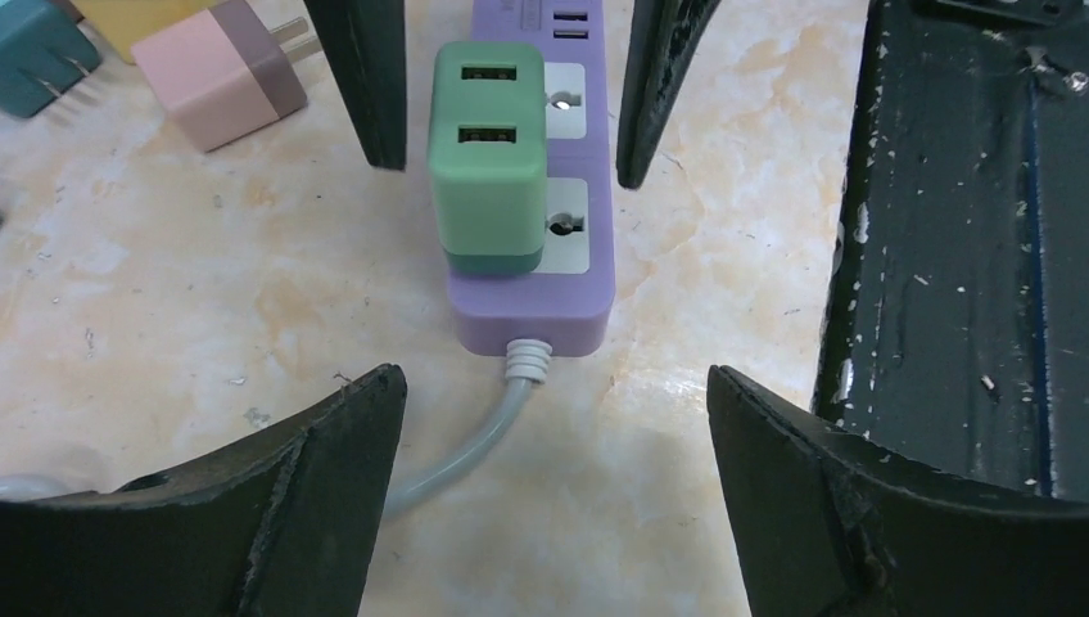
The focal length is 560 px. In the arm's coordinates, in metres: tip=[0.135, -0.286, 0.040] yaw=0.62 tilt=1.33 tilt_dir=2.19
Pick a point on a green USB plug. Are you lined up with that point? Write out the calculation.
Green USB plug: pixel (486, 140)
Where the gripper would land, going straight down: (555, 410)
Gap right in the image ~ -0.015 m
Gap up in the image ~ 0.038 m
Image right, in the arm's axes = (cos(yaw), sin(yaw)) = (cos(0.62), sin(0.62)) = (0.814, 0.581)
Image up, in the arm's axes = (-sin(yaw), cos(yaw)) = (-0.581, 0.814)
Move = gap right * image right + gap up * image up = -0.015 * (0.814, 0.581) + 0.038 * (-0.581, 0.814) = (-0.034, 0.022) m
Goal = tip + move = (0.135, -0.286) + (-0.034, 0.022) = (0.101, -0.264) m
Distance to move = sqrt((-0.034)**2 + 0.022**2) = 0.040 m
Lined up (within 0.02 m)? 0.040 >= 0.02, so no
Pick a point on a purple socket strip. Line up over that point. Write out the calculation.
Purple socket strip: pixel (546, 307)
Where the gripper would land, going straight down: (555, 410)
Gap right in the image ~ -0.003 m
Gap up in the image ~ 0.020 m
Image right, in the arm's axes = (cos(yaw), sin(yaw)) = (cos(0.62), sin(0.62)) = (0.814, 0.581)
Image up, in the arm's axes = (-sin(yaw), cos(yaw)) = (-0.581, 0.814)
Move = gap right * image right + gap up * image up = -0.003 * (0.814, 0.581) + 0.020 * (-0.581, 0.814) = (-0.014, 0.015) m
Goal = tip + move = (0.135, -0.286) + (-0.014, 0.015) = (0.121, -0.271) m
Distance to move = sqrt((-0.014)**2 + 0.015**2) = 0.021 m
Lined up to begin with (within 0.02 m)? 0.021 >= 0.02, so no
